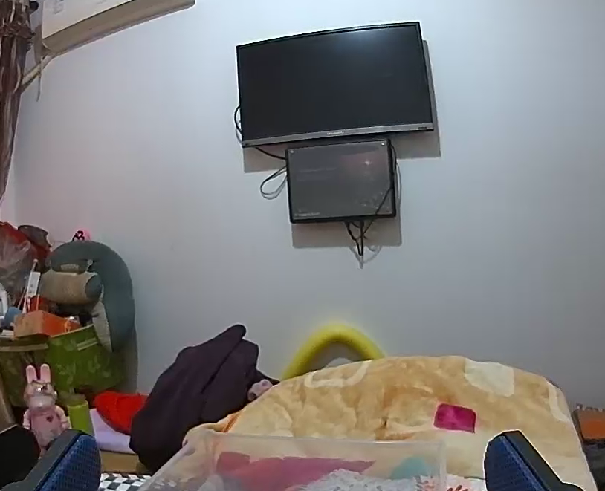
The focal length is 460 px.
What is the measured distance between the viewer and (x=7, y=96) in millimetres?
1945

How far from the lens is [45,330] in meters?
1.526

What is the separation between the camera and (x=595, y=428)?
4.169 feet

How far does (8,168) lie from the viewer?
204.8 centimetres

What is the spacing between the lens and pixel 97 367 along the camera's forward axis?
1728mm

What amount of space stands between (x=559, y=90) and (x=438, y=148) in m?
0.558

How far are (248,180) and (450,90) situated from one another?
2.823 ft

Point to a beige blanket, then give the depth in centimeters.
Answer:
[415, 397], 88.8 centimeters

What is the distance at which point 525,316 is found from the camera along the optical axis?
158.3cm

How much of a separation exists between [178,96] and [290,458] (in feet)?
5.781

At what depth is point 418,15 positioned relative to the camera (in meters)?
1.626

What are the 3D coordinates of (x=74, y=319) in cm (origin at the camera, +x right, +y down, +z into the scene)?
(-97.1, 29.1, 177.7)

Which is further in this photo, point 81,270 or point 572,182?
point 81,270

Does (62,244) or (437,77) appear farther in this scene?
(62,244)

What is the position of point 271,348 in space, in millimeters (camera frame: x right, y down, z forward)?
(-124, 414, 1820)

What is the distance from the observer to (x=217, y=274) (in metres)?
1.858

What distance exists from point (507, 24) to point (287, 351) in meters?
1.600

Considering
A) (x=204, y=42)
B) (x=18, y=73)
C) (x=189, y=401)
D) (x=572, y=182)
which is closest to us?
(x=189, y=401)
